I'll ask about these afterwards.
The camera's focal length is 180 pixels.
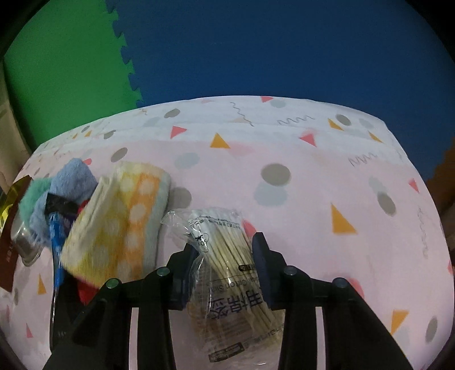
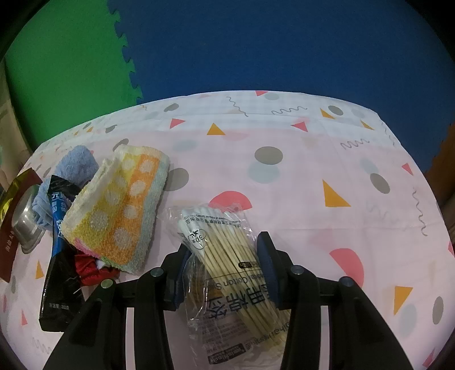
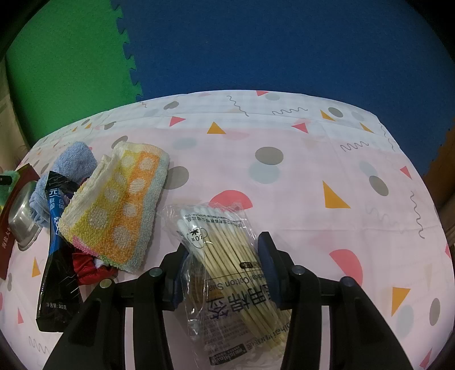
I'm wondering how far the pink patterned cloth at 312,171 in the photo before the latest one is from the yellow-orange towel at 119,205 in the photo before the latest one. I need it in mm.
177 millimeters
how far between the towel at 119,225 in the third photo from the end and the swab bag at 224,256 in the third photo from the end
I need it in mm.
79 millimeters
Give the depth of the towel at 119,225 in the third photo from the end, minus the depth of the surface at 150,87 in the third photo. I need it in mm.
-216 millimeters
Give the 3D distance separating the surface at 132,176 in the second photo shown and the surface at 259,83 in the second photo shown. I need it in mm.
298 millimeters
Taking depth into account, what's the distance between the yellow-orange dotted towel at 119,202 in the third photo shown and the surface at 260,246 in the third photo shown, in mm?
103 millimeters
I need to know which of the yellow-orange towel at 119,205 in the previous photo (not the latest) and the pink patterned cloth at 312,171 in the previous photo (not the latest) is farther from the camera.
The pink patterned cloth
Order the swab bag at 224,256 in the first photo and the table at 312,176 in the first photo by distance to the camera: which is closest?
The swab bag
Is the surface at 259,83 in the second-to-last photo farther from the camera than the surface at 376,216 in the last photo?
Yes
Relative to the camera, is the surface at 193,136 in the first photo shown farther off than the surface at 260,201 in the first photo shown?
Yes
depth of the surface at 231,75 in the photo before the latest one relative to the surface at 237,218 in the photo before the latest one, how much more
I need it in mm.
166 millimeters
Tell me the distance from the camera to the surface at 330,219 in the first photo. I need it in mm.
133 millimeters
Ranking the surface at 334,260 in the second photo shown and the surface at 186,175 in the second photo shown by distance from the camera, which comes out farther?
The surface at 186,175 in the second photo shown
